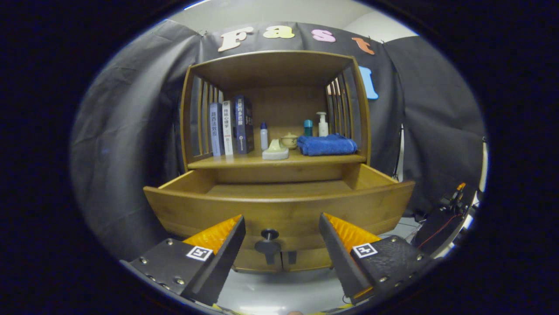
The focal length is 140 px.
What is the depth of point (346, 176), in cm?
45.8
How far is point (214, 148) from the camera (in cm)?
52.8
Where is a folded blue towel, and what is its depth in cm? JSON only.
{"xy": [326, 145], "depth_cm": 40.9}
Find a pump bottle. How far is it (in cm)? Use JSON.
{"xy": [322, 124], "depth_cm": 60.3}
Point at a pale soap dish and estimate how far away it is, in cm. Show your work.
Location: (275, 152)
Endpoints: (265, 149), (288, 149)
Apparent span = 288 - 265 = 23 px
Actual span ≈ 6.5 cm
Depth = focal length · actual span / apparent span = 140 · 6.5 / 23 = 39.6 cm
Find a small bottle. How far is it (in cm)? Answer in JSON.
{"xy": [263, 135], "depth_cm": 59.9}
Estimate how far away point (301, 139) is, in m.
0.515
